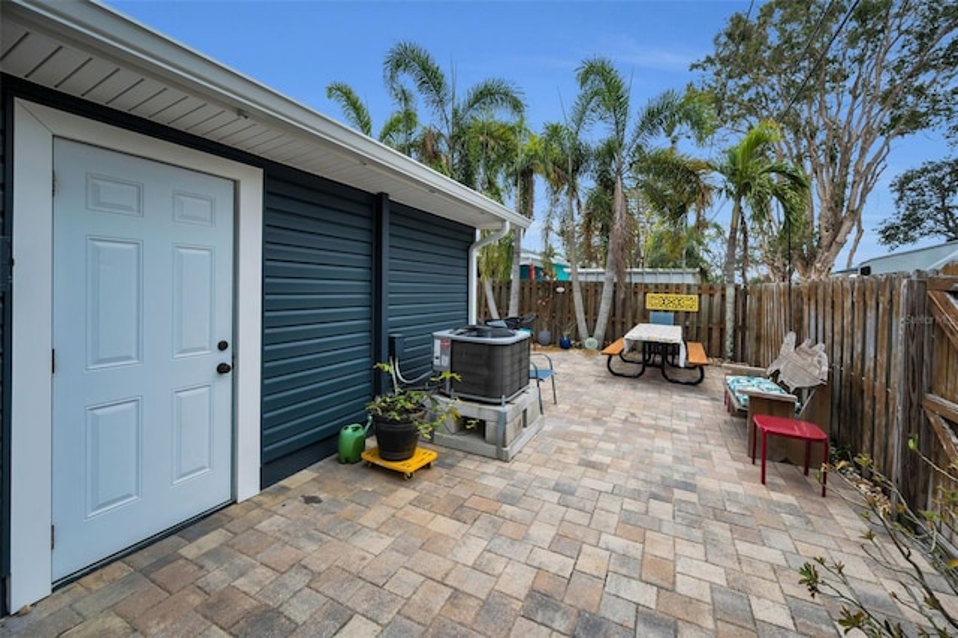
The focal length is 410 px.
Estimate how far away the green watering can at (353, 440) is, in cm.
326.0
